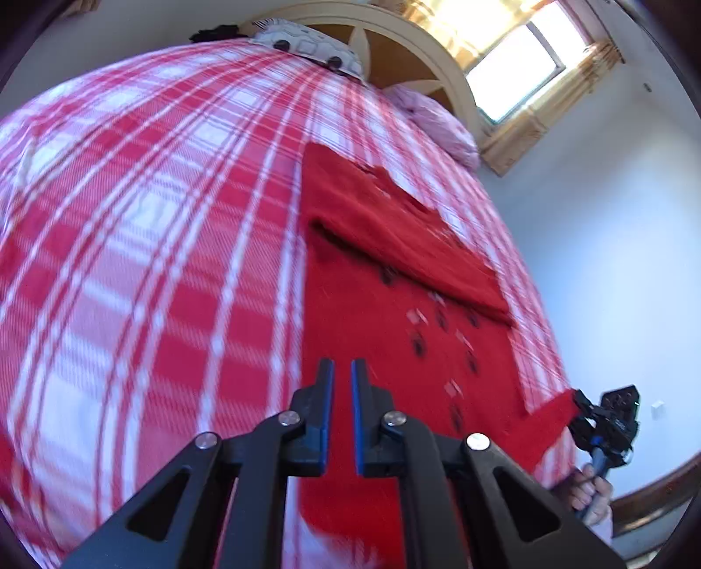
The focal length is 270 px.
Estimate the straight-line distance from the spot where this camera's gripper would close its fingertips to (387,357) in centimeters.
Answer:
9.6

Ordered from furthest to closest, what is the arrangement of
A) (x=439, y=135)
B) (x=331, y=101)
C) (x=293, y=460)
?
(x=439, y=135)
(x=331, y=101)
(x=293, y=460)

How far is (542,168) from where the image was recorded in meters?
1.569

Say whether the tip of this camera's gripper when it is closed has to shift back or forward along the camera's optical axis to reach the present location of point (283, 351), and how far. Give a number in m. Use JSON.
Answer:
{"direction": "forward", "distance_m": 0.045}

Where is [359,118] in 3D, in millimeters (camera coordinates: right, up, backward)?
(46, 486, -599)

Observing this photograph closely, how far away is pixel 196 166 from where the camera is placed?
209mm

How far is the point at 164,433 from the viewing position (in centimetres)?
10.7

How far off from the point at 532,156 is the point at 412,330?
7.361 ft

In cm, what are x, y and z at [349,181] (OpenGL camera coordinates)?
(0.9, 13.9, -29.4)

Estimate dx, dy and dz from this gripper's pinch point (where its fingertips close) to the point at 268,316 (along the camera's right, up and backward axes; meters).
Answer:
(-0.051, 0.023, -0.052)

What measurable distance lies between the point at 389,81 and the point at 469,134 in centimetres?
60.1

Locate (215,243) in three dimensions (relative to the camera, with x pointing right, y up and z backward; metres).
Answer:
(-0.096, 0.043, -0.185)

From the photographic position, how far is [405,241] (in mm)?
315

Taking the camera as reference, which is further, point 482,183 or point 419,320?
point 482,183

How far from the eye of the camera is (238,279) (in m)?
0.182

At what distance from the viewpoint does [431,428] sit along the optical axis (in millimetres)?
205

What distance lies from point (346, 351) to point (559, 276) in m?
2.017

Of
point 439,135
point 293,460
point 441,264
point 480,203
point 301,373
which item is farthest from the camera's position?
point 439,135

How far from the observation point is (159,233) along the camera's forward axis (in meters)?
0.159

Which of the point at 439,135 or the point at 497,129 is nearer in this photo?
the point at 439,135

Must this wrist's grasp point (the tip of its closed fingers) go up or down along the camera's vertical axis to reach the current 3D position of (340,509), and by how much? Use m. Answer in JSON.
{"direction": "down", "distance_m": 0.096}

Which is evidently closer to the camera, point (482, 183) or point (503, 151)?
point (503, 151)

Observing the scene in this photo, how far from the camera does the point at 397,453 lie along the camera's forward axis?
6.6cm

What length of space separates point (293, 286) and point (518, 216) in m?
2.400

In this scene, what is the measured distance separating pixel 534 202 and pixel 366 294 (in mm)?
2345

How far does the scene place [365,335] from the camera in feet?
0.712

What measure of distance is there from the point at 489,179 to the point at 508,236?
3.618ft
